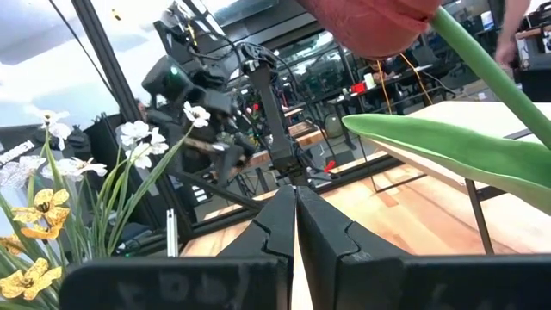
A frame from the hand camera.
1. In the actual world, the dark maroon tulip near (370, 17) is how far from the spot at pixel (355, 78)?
166.8in.
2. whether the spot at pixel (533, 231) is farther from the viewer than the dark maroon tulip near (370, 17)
Yes.
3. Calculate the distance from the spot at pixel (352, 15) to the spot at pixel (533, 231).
18.0in.
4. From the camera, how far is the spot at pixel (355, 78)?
158.1in.
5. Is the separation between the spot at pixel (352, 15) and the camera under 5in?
Yes.
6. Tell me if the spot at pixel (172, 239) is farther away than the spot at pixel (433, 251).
Yes.
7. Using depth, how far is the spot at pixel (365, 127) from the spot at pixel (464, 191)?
8.2in.
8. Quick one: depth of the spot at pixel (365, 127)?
4.1in.
